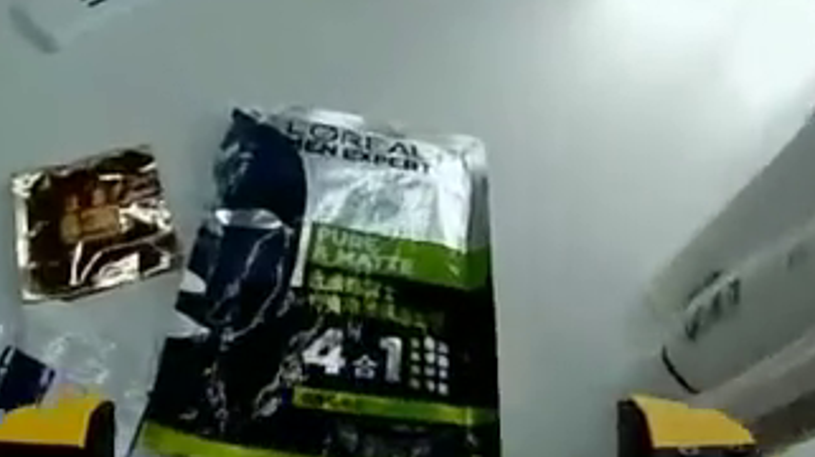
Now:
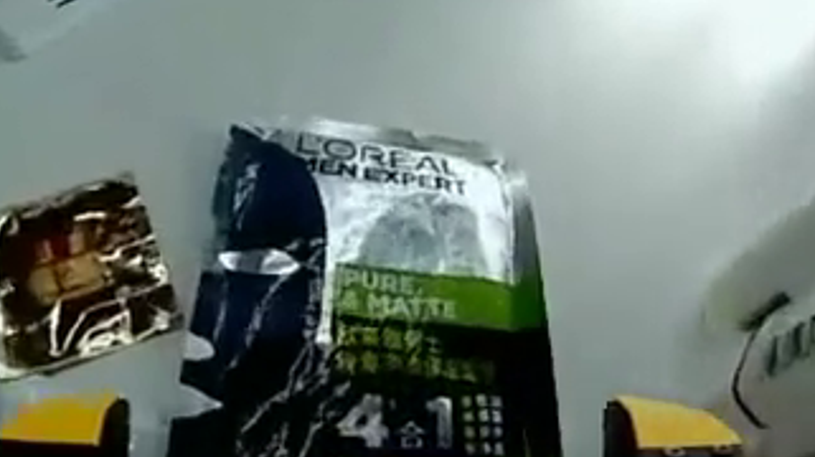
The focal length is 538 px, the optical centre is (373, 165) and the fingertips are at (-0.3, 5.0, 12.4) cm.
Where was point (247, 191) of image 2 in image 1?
[243, 163]
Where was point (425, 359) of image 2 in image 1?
[381, 305]
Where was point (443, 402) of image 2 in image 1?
[393, 341]
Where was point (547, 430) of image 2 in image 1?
[487, 377]
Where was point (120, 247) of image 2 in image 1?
[135, 201]
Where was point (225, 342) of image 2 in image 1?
[216, 281]
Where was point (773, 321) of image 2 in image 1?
[702, 294]
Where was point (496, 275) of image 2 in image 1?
[450, 242]
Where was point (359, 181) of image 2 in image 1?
[337, 159]
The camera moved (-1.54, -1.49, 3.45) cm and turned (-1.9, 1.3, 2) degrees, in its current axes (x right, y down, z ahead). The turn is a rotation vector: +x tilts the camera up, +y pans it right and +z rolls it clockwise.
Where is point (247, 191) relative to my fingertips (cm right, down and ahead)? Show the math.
In image 1: (243, 163)
Lens distortion: small
Without the rotation = (243, 163) rotated by (1.9, -1.3, -2) degrees = (230, 150)
Parallax in y = 150 - 191 = -41 px
Pixels from centre = 150 - 165 = -15 px
Depth = (focal length * move down - pixels from centre * move ahead) / parallax = (538 * (-1.49) - (-15) * 3.45) / (-41) = (-801.62 - (-51.75)) / (-41) = -749.87 / (-41) = 18.3 cm
Right of the camera = (x - centre x) * depth / focal length = (247 - 373) * 18.3 / 538 = -4.3 cm
Down from the camera = (y - centre y) * depth / focal length = (191 - 165) * 18.3 / 538 = 0.9 cm
Offset = (right, down, depth) - fingertips = (-4.3, 0.9, 18.3) - (-0.3, 5.0, 12.4) = (-4.0, -4.1, 5.9) cm
Between the fingers? no
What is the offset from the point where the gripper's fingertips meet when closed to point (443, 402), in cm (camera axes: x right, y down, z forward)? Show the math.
In image 1: (393, 341)
Lens distortion: too large to triangulate
Estimated depth ~ 14.9 cm
Right of the camera ~ 2.1 cm
Down from the camera ~ 7.1 cm
Offset = (right, down, depth) - fingertips = (2.1, 7.1, 14.9) - (-0.3, 5.0, 12.4) = (2.4, 2.1, 2.5) cm
Between the fingers? no
